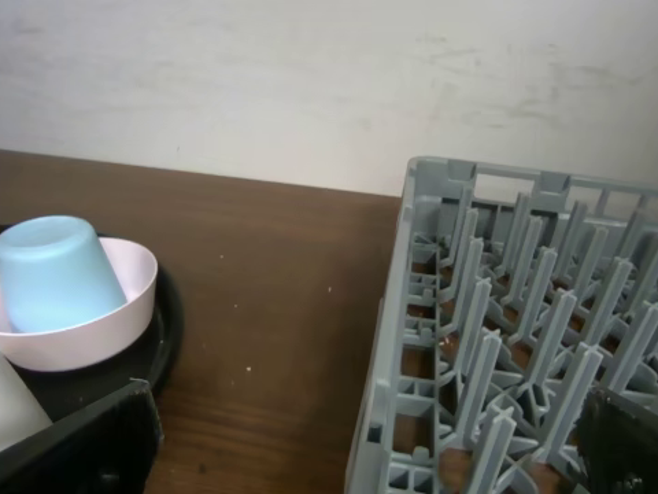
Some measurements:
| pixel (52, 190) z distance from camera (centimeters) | 59 |
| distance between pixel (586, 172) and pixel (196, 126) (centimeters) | 52 |
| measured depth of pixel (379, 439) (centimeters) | 17 |
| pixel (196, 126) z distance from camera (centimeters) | 63 |
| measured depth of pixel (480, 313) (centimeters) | 28 |
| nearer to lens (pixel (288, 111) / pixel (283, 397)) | pixel (283, 397) |
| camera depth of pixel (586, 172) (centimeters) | 54 |
